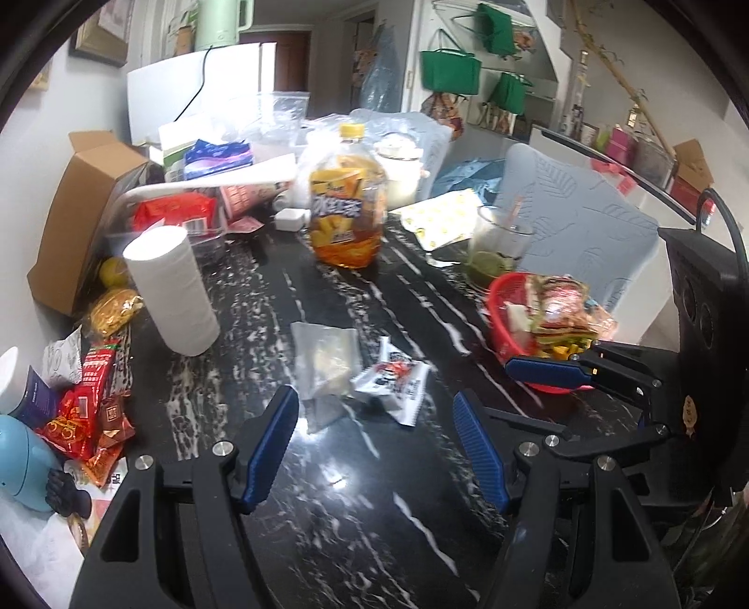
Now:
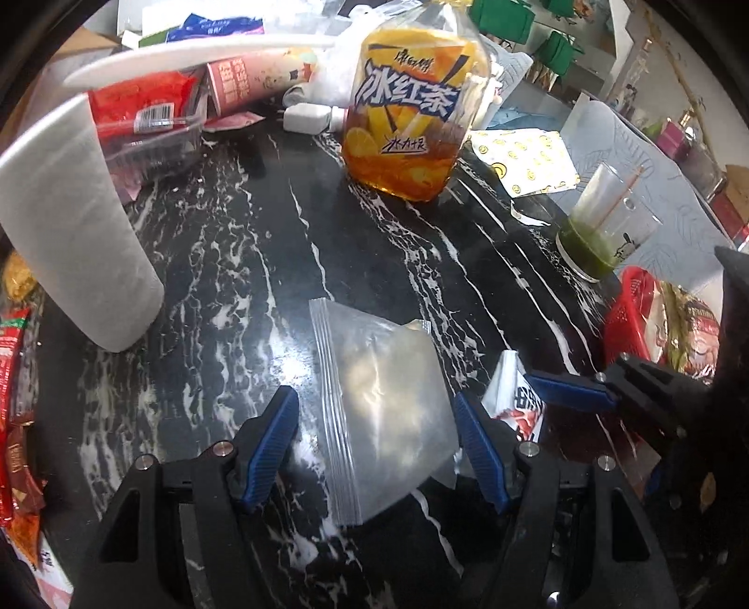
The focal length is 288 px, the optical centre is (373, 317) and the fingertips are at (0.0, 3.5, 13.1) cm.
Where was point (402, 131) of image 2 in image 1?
[338, 229]
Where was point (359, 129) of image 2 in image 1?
[316, 231]
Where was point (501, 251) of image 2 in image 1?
[413, 288]
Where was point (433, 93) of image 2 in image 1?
[349, 205]
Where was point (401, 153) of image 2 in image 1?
[341, 242]
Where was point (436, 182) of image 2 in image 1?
[365, 255]
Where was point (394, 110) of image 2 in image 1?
[332, 218]
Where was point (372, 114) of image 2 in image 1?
[321, 221]
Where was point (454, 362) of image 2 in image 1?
[371, 348]
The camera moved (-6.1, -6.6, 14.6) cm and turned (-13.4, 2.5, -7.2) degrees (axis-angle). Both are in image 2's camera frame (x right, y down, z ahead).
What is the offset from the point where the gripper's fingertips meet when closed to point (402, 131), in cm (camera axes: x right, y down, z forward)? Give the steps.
In image 1: (338, 229)
Lens distortion: too large to triangulate
Estimated depth ~ 17.7 cm
Right of the camera ~ 2.1 cm
Down from the camera ~ -13.4 cm
From the fingertips = (right, down, depth) - fingertips = (2.1, -13.4, 17.7) - (0.0, 3.5, 13.1) = (2.1, -16.9, 4.6) cm
Would the fingertips close on that exact spot? no
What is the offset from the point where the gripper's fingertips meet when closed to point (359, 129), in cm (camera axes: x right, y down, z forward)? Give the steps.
In image 1: (316, 231)
Lens distortion: noticeable, but triangulation still works here
With the camera's turn undone = (316, 231) rotated by (13.4, -2.5, 7.2) degrees = (313, 141)
Shift in x = 313 - 359 = -46 px
Pixels from centre = 313 - 373 = -60 px
Depth = (focal length * move right - pixels from centre * move ahead) / shift = (288 * (-6.1) - (-60) * 14.6) / (-46) = (-1756.8 - (-876)) / (-46) = -880.8 / (-46) = 19.1 cm
Right of the camera ~ -1.1 cm
Down from the camera ~ -14.7 cm
From the fingertips = (right, down, depth) - fingertips = (-1.1, -14.7, 19.1) - (0.0, 3.5, 13.1) = (-1.1, -18.2, 6.0) cm
Would the fingertips close on that exact spot? no
